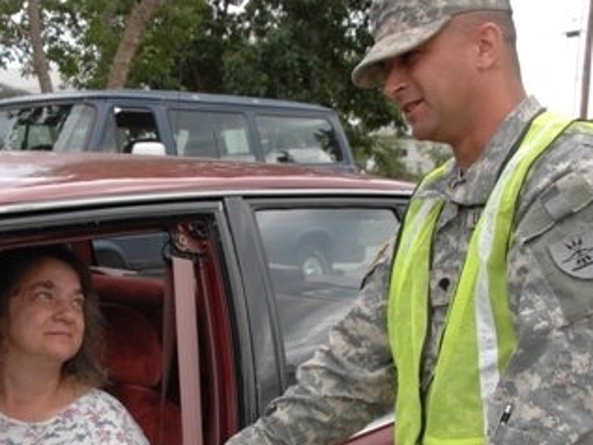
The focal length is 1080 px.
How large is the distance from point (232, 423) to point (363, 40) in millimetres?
21300

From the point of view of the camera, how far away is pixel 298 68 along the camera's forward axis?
2219 centimetres

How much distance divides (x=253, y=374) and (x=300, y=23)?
20.7m

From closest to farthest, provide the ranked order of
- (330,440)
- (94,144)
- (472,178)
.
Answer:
1. (472,178)
2. (330,440)
3. (94,144)

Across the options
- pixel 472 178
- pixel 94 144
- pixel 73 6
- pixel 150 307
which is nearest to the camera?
pixel 472 178

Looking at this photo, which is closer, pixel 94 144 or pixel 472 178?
pixel 472 178

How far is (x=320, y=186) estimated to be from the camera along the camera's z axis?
2.90 m

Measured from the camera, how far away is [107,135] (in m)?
8.28

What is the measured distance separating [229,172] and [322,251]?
56 centimetres

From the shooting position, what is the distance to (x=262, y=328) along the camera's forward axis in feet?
8.16

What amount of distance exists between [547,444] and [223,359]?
93 centimetres

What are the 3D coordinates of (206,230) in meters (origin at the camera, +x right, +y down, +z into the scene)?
(-0.20, 0.02, 2.44)

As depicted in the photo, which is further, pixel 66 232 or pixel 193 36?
pixel 193 36

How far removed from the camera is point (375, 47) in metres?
2.04

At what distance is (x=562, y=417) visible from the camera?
1713 millimetres

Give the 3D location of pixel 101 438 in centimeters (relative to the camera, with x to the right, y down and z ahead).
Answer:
(-44, 49, 238)

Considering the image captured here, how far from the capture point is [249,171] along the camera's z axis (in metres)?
2.82

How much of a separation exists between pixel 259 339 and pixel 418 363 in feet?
1.79

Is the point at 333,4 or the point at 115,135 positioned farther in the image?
the point at 333,4

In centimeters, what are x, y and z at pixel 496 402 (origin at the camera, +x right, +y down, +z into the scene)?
(33, 30, 181)

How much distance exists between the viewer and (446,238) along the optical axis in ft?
6.83

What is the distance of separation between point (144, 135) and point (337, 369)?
6450 millimetres

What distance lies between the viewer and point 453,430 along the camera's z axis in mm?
1894
